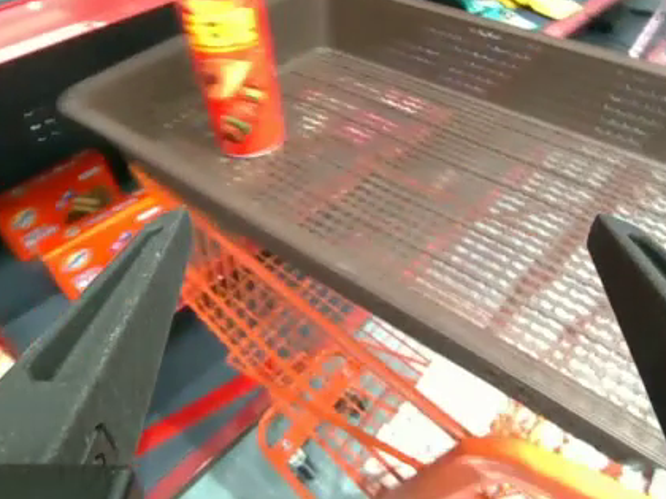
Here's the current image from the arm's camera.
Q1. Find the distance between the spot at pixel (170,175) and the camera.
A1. 15.2 in.

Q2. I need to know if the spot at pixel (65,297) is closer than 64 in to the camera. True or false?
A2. True.

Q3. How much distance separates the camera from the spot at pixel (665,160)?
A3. 17.4 in.

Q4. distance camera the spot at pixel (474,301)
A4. 14.1 in.

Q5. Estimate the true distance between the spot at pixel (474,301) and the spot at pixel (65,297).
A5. 21.8 in.

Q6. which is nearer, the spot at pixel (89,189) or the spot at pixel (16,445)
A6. The spot at pixel (16,445).

